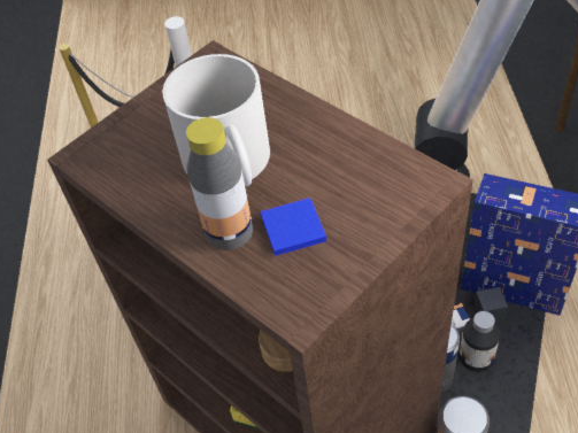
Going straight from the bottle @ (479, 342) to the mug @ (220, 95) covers 607mm.
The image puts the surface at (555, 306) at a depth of 1243mm.
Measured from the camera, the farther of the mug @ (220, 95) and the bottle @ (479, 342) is the bottle.
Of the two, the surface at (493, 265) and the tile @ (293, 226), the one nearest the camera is the tile @ (293, 226).
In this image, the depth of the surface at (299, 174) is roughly 745mm.
